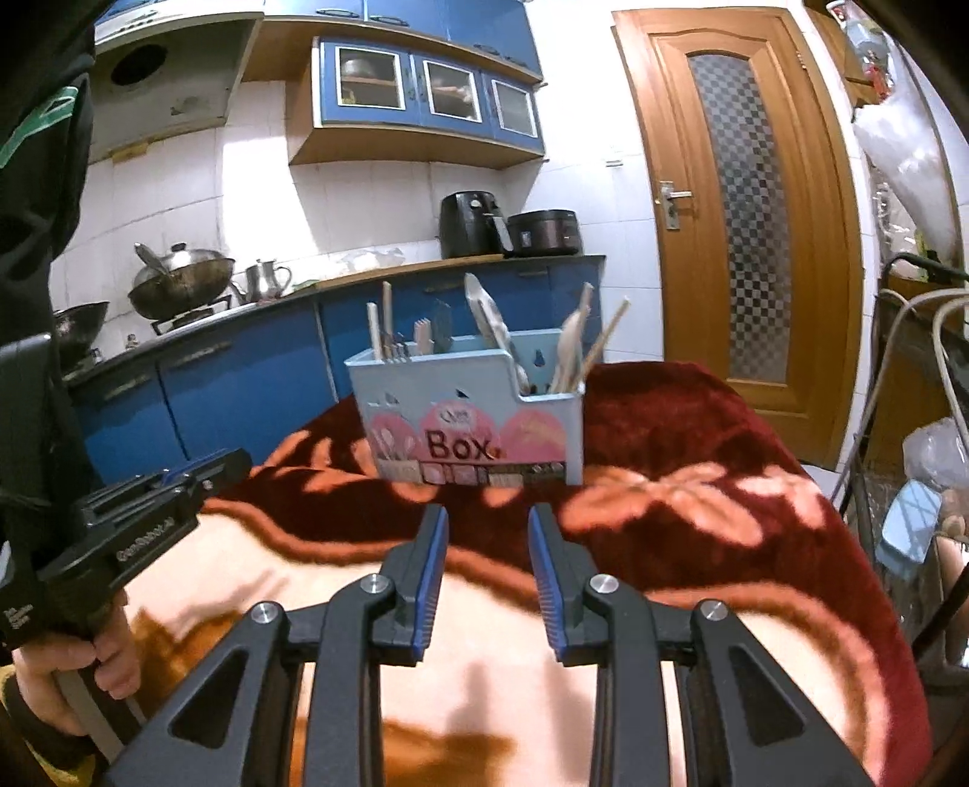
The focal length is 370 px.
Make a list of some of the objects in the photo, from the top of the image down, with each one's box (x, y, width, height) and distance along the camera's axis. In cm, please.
blue wall cabinet: [483, 74, 61, 77], 119.9 cm
black air fryer: [439, 191, 73, 67], 121.1 cm
black rice cooker: [507, 209, 76, 47], 135.1 cm
silver metal kettle: [229, 260, 64, 45], 95.0 cm
blue wall cabinet: [158, 304, 176, 160], 66.1 cm
light blue plastic box: [346, 329, 238, 158], 29.0 cm

